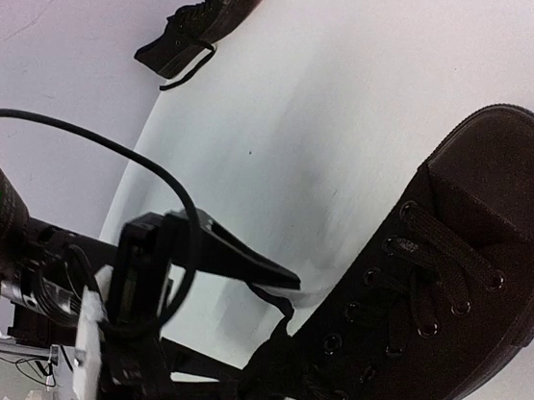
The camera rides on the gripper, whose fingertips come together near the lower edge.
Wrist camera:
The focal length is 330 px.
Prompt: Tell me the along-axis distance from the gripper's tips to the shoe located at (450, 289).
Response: 27 mm

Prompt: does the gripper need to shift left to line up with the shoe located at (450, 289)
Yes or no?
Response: no

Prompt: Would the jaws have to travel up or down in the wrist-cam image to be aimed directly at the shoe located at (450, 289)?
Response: up

